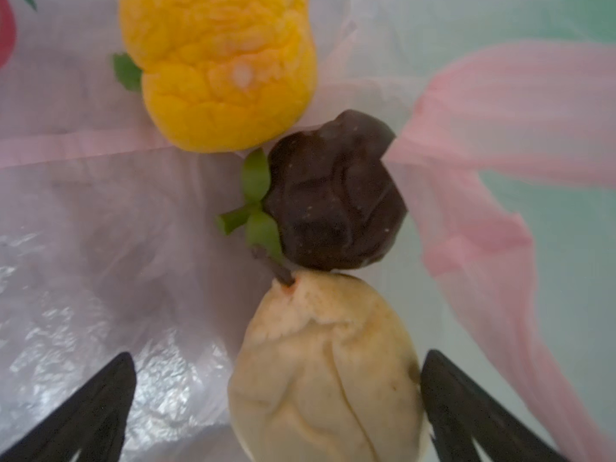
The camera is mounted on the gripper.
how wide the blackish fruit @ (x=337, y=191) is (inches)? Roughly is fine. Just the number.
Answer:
2
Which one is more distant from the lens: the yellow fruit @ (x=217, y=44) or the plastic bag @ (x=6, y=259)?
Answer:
plastic bag
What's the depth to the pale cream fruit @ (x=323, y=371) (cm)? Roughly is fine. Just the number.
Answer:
8
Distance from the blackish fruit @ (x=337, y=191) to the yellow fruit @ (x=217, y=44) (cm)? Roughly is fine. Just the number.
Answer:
6
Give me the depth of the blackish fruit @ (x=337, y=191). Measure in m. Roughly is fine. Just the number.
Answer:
0.10
